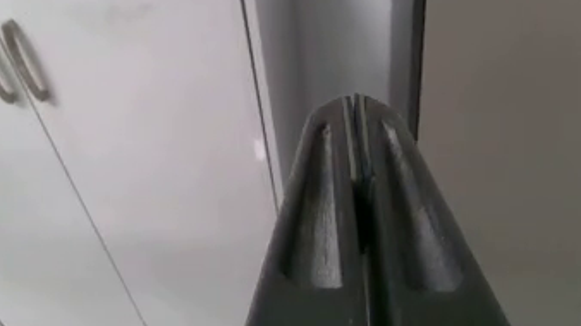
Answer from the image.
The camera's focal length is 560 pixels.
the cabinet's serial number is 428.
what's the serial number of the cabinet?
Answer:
the cabinet's serial number is 428.
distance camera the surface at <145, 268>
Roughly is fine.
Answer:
101 centimeters
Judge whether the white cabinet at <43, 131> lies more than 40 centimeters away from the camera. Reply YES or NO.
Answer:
YES
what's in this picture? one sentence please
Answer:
a dark gripper with its two fingers together is pointing toward some white cabinet doors.
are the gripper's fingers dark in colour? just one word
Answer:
yes
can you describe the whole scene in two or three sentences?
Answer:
two dark gripper fingers stick up from the bottom of the view, with their tips close together. behind them on the left are pale cabinet doors with curved metal handles near the top. to the right there's a grey recess with a dark vertical strip, then a plain greyish surface.
